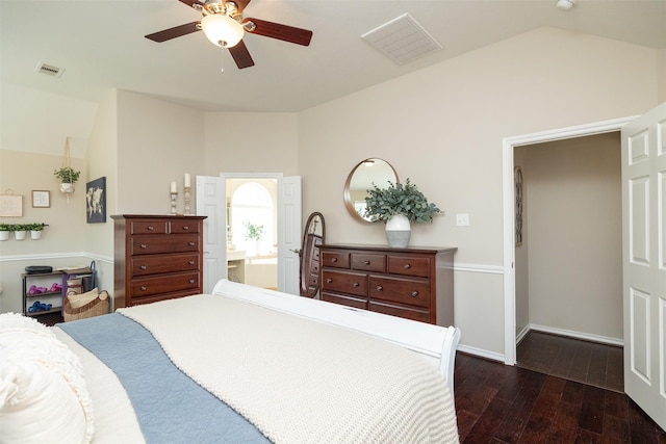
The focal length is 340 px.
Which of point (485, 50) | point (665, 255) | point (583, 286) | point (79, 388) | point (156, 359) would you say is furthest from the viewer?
point (583, 286)

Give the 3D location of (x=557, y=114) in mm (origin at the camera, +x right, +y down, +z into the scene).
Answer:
(1781, -851, 2670)

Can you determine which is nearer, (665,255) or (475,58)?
(665,255)

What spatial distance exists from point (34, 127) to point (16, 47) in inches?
63.2

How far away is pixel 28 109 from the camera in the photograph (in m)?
4.01

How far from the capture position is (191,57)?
3129 millimetres

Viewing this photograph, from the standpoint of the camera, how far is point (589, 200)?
139 inches

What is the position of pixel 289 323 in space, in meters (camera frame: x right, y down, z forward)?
(-0.21, 0.48, 1.60)

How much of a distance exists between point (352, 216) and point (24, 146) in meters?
4.30

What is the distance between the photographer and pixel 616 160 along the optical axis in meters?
3.39

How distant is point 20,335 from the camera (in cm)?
101

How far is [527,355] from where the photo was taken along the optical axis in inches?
122

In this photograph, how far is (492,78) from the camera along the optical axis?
9.84 ft

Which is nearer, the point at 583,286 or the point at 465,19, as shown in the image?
the point at 465,19

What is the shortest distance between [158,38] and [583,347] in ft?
14.6

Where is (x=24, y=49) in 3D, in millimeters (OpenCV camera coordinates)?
(-2748, -1539, 2994)

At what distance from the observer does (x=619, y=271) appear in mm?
3346

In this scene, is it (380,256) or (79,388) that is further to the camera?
(380,256)

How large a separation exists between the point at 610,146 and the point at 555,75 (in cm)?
135

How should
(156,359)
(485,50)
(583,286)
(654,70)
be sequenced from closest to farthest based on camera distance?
(156,359), (654,70), (485,50), (583,286)

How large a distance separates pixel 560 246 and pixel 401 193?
2.00 meters

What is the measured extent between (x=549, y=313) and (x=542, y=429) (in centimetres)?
218

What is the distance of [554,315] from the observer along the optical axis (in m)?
3.73
